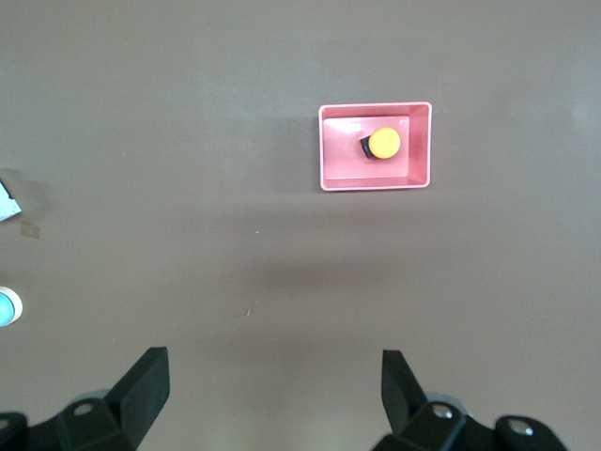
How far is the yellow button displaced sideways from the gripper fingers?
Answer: 11.8 cm right
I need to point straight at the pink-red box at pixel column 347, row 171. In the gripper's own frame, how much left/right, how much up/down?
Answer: 8.2 cm right / 9.8 cm up
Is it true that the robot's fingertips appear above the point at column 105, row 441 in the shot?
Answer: yes
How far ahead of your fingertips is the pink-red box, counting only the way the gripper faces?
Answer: 39.6 cm
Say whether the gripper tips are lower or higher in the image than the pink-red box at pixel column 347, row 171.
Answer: lower
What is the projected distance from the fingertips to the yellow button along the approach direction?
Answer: 31.1 cm
